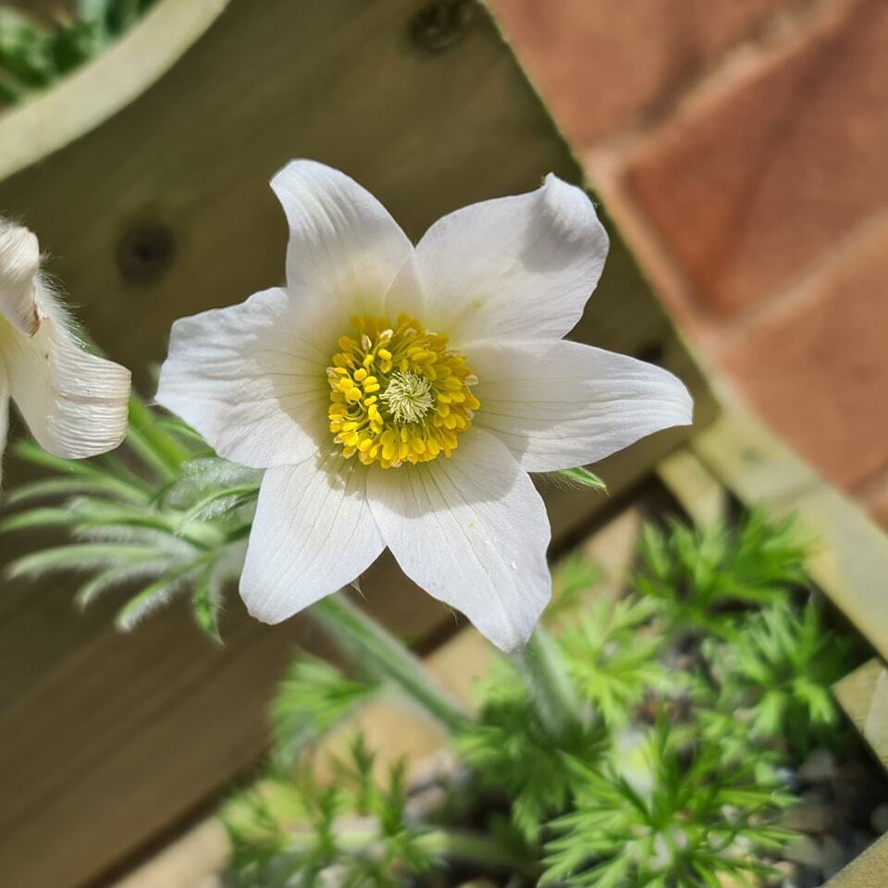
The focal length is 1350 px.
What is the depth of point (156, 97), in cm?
18.4
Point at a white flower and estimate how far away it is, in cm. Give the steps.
Position in the image: (413, 397)
Edges: (242, 463), (598, 278)
Apparent span = √((598 − 242)² + (463 − 278)²) = 401 px
True span ≈ 5.0 cm
Depth = focal length × true span / apparent span = 1350 × 5.0 / 401 = 16.8 cm
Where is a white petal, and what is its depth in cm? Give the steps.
Position in the image: (573, 402)
Edges: (474, 393), (693, 406)
Apparent span = √((693 − 474)² + (406 − 393)²) = 219 px
True span ≈ 2.8 cm
Depth = focal length × true span / apparent span = 1350 × 2.8 / 219 = 17.3 cm
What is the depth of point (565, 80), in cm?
32.1
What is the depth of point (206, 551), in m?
0.195
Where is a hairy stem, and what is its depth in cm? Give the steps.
Position in the image: (387, 657)
Edges: (318, 601), (464, 725)
Apparent span = √((464 − 318)² + (725 − 601)²) = 192 px
True span ≈ 3.1 cm
Depth = focal length × true span / apparent span = 1350 × 3.1 / 192 = 21.8 cm
